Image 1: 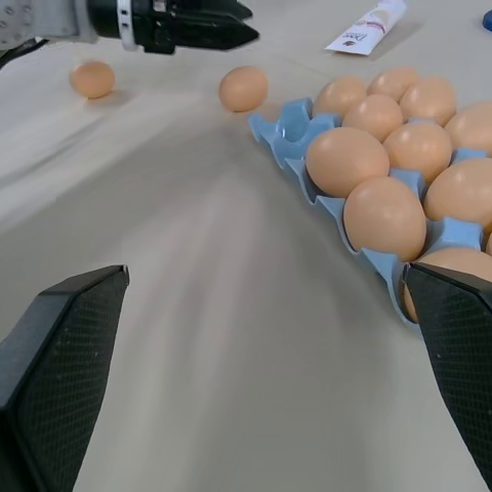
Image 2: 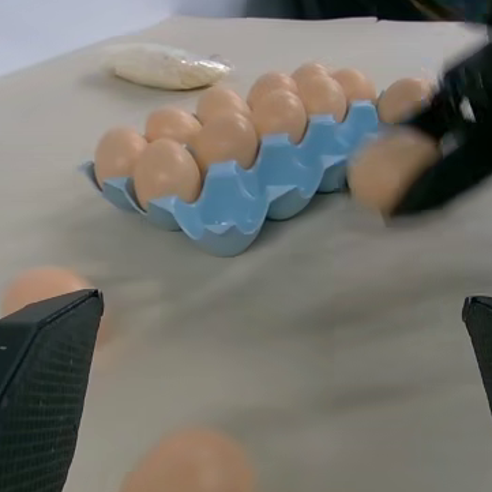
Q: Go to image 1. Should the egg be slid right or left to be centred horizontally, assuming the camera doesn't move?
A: left
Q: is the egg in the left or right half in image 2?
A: left
